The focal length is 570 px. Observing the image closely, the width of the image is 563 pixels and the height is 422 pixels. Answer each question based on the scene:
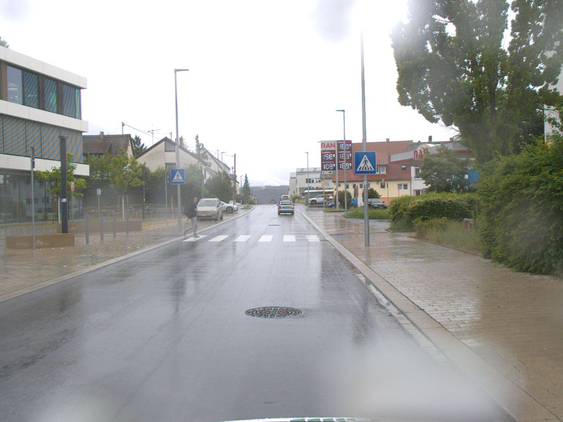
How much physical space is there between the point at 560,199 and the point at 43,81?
51.6 m

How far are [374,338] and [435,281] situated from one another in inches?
369

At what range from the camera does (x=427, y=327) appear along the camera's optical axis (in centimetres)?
691

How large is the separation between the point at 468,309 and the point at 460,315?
40 centimetres

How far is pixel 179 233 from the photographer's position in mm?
24793

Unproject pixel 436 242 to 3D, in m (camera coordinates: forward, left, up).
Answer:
(18.75, -5.16, -1.00)

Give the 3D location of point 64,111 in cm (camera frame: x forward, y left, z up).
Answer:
(5554, 2084, 911)

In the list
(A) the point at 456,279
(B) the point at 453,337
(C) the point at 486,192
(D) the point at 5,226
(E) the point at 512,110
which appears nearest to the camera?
(B) the point at 453,337

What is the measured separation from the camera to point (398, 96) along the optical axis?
1896 cm

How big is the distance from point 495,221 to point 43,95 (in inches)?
1918

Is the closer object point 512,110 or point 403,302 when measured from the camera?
point 403,302

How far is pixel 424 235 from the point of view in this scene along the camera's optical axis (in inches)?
841

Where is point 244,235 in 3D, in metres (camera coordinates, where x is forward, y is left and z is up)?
(25.88, 1.69, -1.04)

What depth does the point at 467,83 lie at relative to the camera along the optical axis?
62.3 ft

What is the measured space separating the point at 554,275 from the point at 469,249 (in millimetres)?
5249

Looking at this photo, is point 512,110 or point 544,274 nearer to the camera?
point 544,274

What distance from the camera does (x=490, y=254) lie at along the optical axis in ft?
45.3

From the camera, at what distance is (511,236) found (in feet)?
39.9

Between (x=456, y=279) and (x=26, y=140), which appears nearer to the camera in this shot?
(x=456, y=279)

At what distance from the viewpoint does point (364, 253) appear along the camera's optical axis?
16.5 meters

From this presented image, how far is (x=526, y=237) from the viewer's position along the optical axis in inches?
436

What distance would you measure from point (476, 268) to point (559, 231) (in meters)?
2.04

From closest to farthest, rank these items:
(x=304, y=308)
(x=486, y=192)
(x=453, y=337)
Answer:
(x=453, y=337)
(x=304, y=308)
(x=486, y=192)
